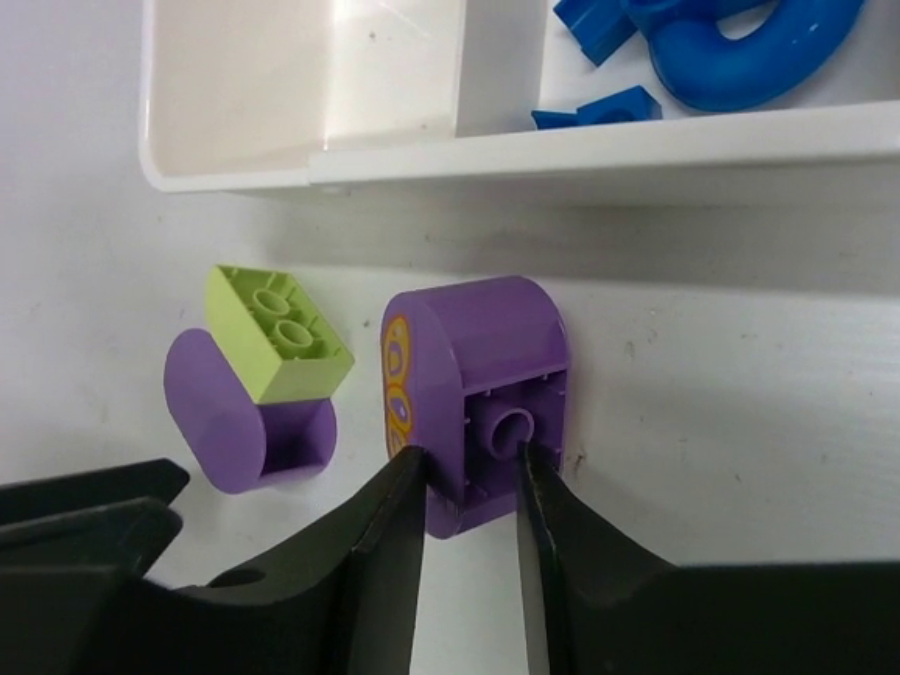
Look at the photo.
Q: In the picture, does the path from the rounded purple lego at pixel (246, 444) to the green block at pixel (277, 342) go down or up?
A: up
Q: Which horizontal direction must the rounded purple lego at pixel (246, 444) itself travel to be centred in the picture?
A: right
